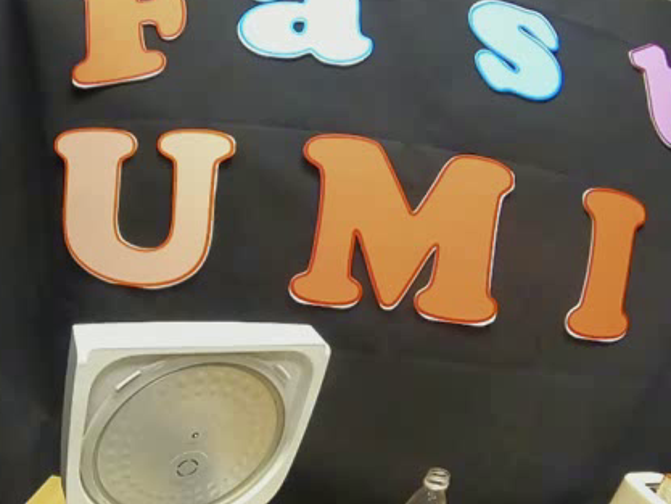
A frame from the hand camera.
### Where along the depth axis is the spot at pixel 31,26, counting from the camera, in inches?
30.4 inches.

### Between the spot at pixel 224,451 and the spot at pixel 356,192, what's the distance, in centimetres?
52.2 centimetres.

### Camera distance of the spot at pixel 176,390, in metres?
0.361 metres.

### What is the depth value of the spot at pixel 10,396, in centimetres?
79.5 centimetres.

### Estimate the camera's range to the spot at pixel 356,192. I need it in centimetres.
81.9 centimetres.

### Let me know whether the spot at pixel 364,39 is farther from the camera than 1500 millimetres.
No.

